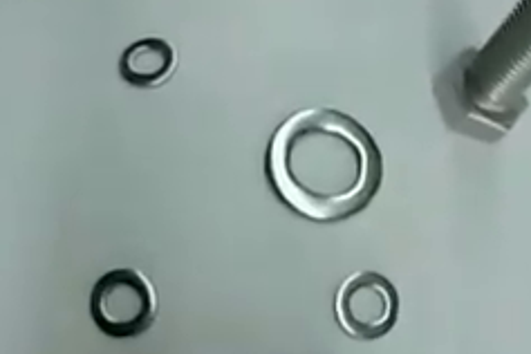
[request] After releasing the washer @ (314, 122), which way in the camera image should the wrist move to get to the large grey hex-head bolt @ (482, 88), left or right? Answer in JSON.
[reply] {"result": "right"}
[request] If this photo were rotated 180 degrees, which side would the large grey hex-head bolt @ (482, 88) be on, right or left? Answer in JSON.
[reply] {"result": "left"}
